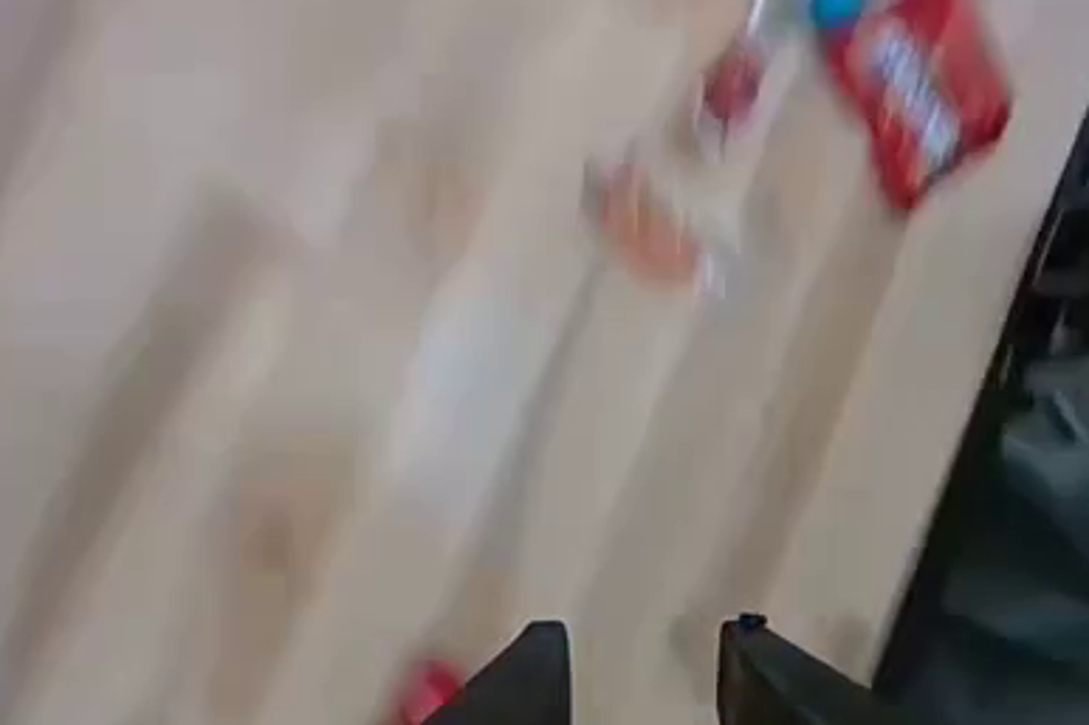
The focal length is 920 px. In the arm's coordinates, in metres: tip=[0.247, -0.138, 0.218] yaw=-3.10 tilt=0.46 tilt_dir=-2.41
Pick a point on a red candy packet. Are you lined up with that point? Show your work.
Red candy packet: pixel (909, 55)
Spot straight below the gripper: (364, 518)
Gap right in the image ≈ 0.216 m
Gap up in the image ≈ 0.182 m
Image right, in the arm's axes = (cos(yaw), sin(yaw)) = (cos(-3.10), sin(-3.10)) = (-0.999, -0.042)
Image up, in the arm's axes = (-sin(yaw), cos(yaw)) = (0.042, -0.999)
Move = gap right * image right + gap up * image up = 0.216 * (-0.999, -0.042) + 0.182 * (0.042, -0.999) = (-0.208, -0.191) m
Goal = tip + move = (0.247, -0.138) + (-0.208, -0.191) = (0.039, -0.329) m
Length of the move = sqrt((-0.208)^2 + (-0.191)^2) = 0.282 m
Lined up (within 0.02 m)? 0.282 >= 0.02, so no
